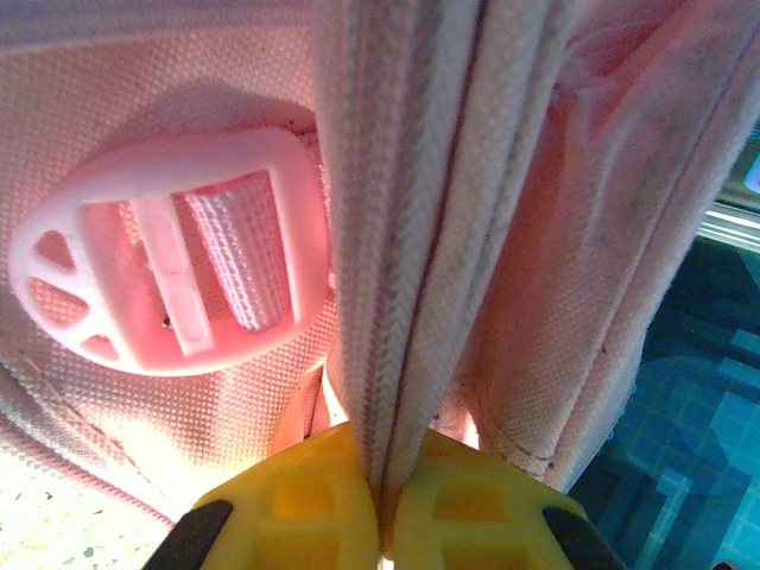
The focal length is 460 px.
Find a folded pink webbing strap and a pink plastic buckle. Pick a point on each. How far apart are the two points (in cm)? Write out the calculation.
Folded pink webbing strap: pixel (410, 227), depth ≈ 5.9 cm
Pink plastic buckle: pixel (179, 267), depth ≈ 7.7 cm
Gap in the image plane ≈ 3.7 cm
Depth gap = 7.7 − 5.9 = 1.8 cm
Total distance = √(gap in the image plane² + depth gap²) = √(3.7² + 1.8²) = 4.1 cm
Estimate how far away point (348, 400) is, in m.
0.07
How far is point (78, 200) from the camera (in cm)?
6.9
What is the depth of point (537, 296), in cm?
8.5
